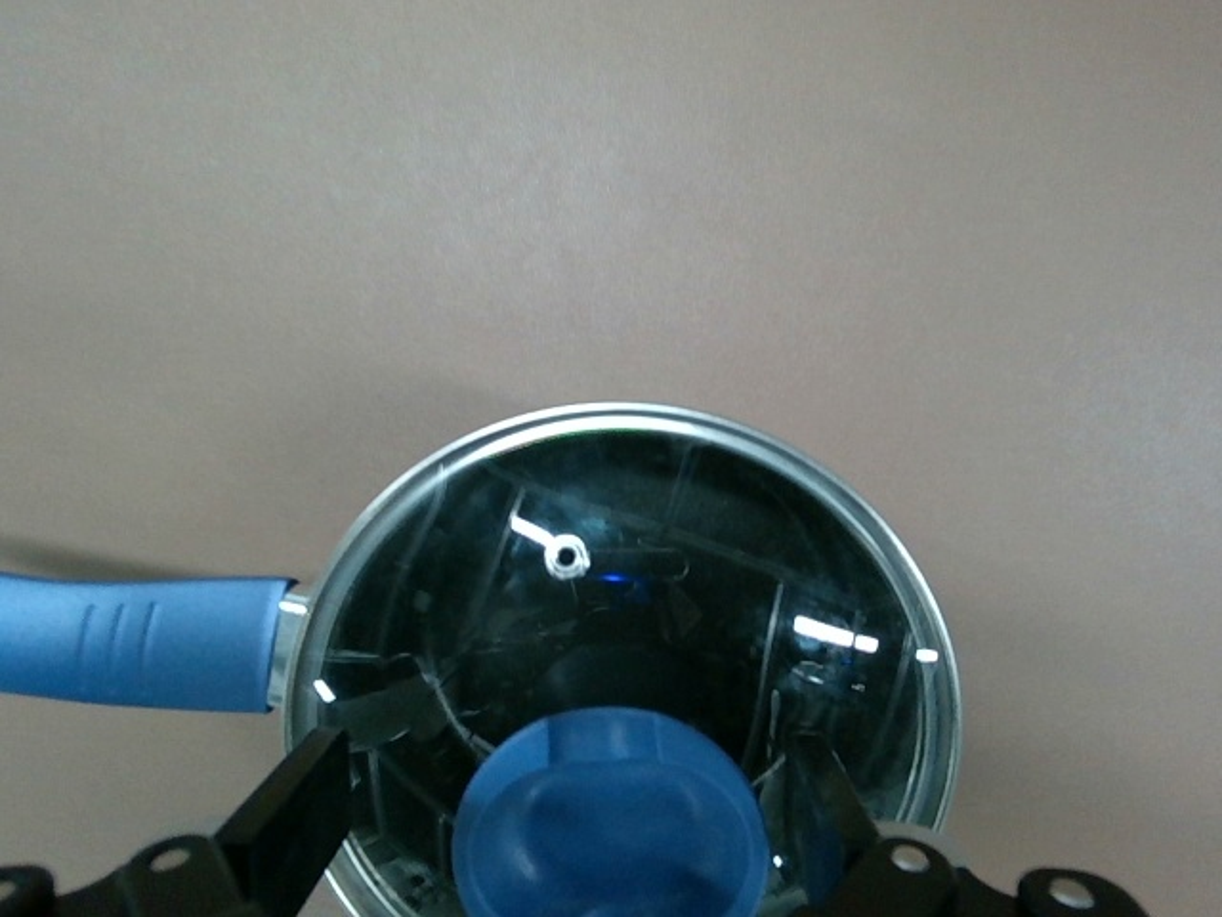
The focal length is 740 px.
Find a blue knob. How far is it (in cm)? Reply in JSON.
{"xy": [611, 812], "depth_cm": 13.5}
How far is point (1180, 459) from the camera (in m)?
0.263
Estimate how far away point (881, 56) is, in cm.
25.0
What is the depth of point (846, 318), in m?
0.260
